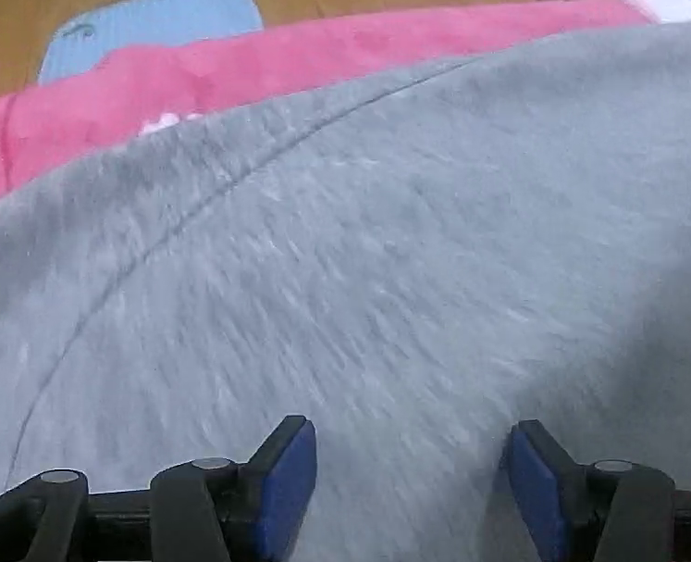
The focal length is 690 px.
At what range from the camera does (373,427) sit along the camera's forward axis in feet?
0.500

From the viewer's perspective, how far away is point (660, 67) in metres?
0.244

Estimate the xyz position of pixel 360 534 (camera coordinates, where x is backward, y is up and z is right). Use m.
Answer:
(-0.137, -0.052, 0.002)

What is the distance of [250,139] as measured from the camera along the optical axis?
20.9cm

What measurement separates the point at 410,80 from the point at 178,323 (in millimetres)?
114

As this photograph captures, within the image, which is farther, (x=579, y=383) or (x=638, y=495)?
(x=579, y=383)

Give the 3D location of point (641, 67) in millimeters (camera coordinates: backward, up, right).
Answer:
(-242, 82, 111)

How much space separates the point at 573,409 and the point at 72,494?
11.1 centimetres

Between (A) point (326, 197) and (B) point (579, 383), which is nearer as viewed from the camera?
(B) point (579, 383)

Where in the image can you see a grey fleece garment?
(410, 238)

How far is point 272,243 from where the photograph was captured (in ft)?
0.612

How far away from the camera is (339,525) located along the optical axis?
0.454 feet

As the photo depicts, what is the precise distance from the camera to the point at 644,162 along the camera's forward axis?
21.3cm

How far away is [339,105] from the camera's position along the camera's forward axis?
220 mm

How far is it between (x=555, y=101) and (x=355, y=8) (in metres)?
0.997

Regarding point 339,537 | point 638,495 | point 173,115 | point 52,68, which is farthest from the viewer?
point 52,68

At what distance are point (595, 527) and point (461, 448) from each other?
57 mm

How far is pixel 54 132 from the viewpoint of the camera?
10.22 inches
